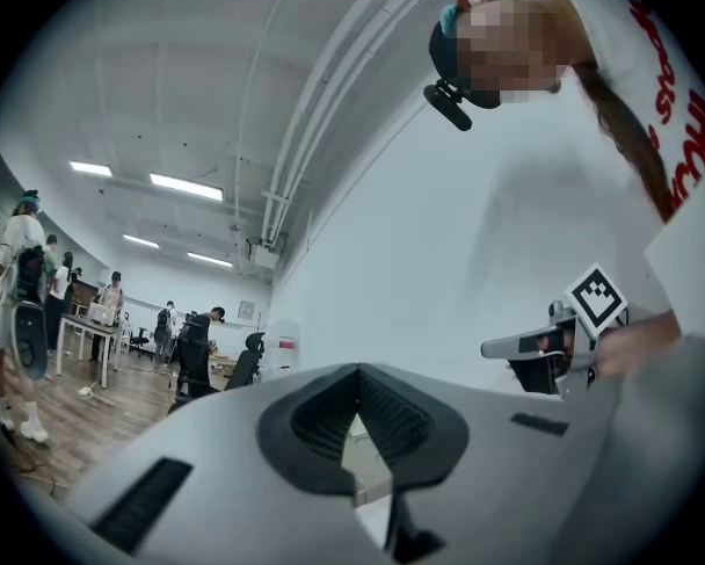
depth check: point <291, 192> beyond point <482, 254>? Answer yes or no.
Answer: Yes.
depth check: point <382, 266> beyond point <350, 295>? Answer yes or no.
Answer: No.
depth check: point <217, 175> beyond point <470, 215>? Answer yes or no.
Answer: Yes.
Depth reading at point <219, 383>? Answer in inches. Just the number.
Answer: 125.5
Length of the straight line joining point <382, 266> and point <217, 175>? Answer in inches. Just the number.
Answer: 131.6
